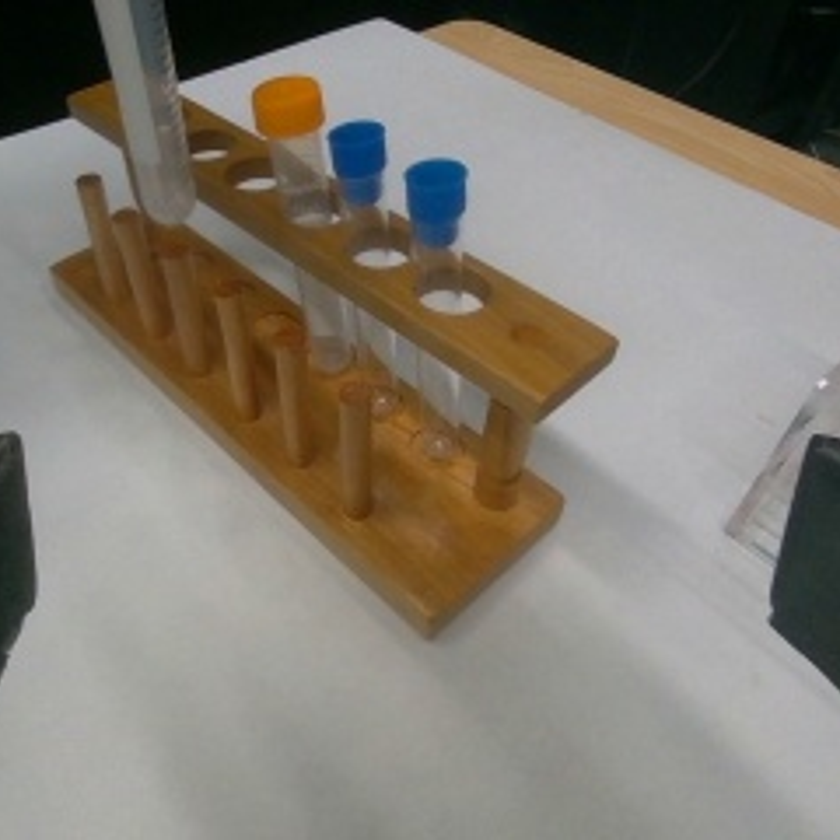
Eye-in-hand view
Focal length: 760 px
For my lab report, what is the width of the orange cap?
1.8 centimetres.
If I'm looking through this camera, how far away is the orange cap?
21.9 centimetres.
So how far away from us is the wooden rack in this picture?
25.1 centimetres.
